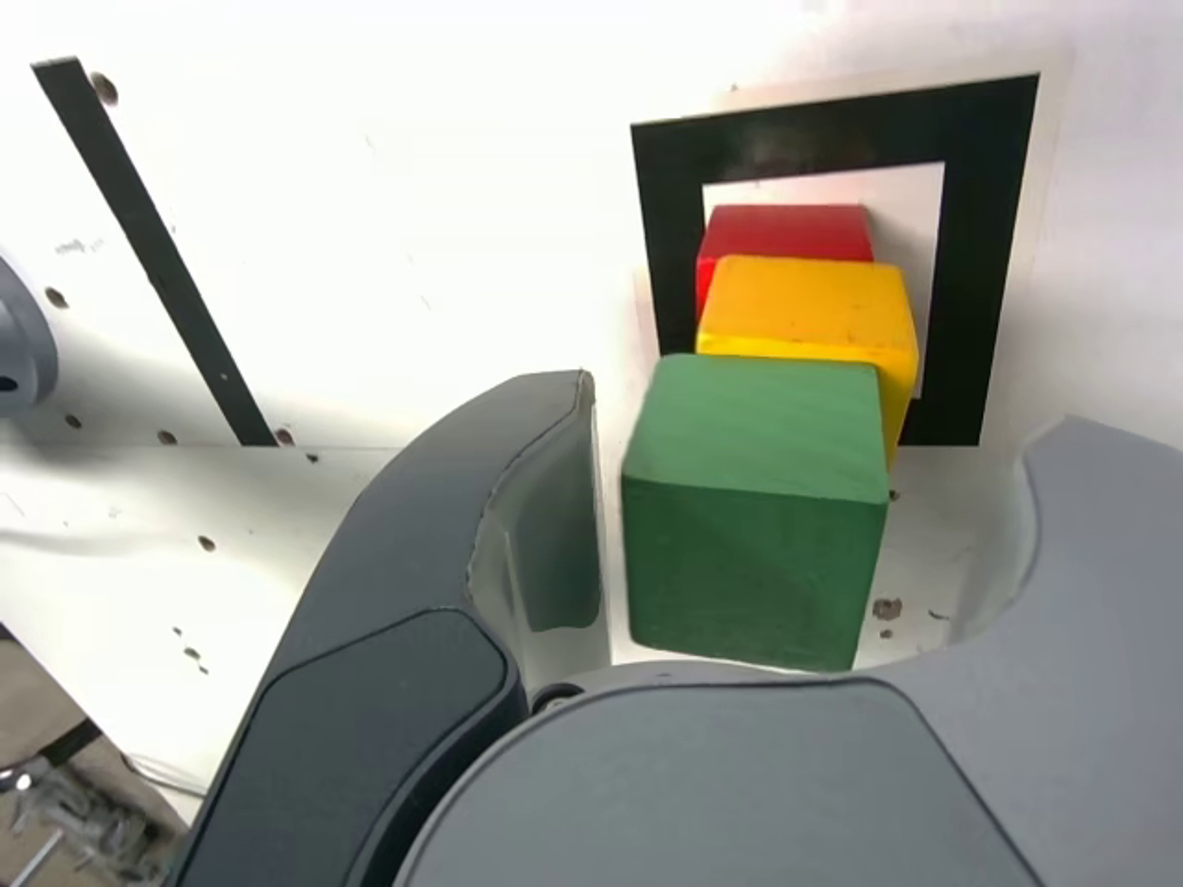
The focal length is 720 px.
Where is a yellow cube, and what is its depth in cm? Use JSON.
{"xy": [803, 309], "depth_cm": 14.2}
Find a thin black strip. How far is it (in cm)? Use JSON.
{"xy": [63, 82], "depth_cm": 22.9}
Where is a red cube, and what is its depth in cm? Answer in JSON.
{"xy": [762, 230], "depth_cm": 18.2}
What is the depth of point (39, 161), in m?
0.25
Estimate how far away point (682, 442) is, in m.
0.12
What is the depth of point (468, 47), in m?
0.19
